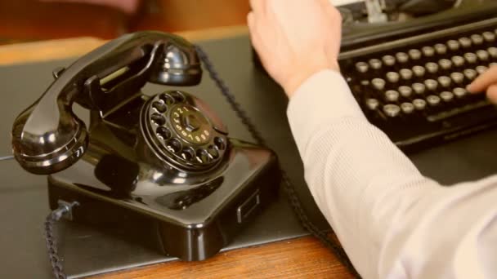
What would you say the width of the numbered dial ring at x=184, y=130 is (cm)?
6.7
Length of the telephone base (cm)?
21.4
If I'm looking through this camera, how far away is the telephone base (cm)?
88.0
